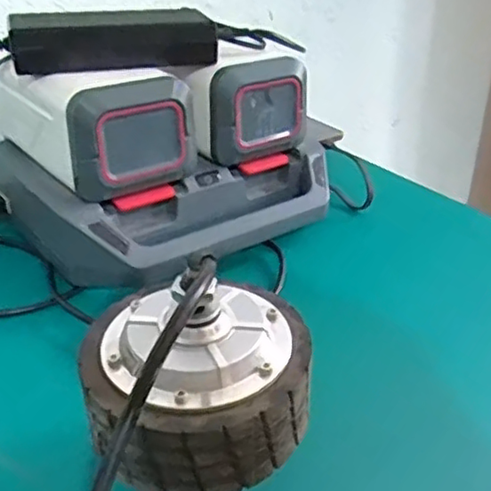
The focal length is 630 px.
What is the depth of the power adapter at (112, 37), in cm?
54.3
